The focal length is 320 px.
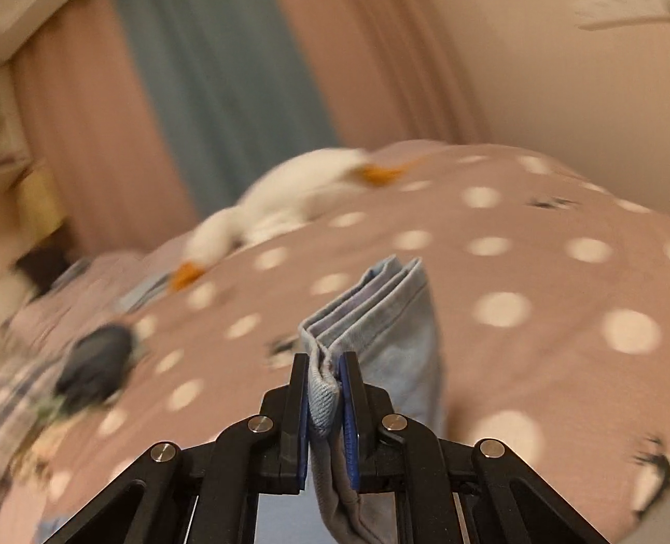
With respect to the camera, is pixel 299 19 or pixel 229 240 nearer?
pixel 229 240

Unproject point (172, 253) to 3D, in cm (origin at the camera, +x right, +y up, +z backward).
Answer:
(-67.5, 8.2, -121.5)

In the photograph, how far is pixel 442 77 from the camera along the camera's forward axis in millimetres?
1336

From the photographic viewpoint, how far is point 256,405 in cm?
40.1

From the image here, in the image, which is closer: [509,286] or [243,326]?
[509,286]

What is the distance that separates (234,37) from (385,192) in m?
1.152

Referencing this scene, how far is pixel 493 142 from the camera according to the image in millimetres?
1411

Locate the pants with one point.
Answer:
(377, 324)

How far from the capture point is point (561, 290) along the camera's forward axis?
1.126 feet

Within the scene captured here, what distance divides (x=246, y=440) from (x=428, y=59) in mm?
1743

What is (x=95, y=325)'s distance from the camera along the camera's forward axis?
2.807 feet

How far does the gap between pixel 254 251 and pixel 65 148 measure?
150.8 centimetres

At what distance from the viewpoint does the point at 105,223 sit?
1.416m

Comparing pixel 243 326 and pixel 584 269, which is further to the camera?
pixel 243 326

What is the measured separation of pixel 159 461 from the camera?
0.058 meters

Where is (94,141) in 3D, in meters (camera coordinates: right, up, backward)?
(-1.269, 0.711, -1.239)

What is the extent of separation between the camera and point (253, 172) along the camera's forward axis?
1.417 metres

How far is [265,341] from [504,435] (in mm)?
424
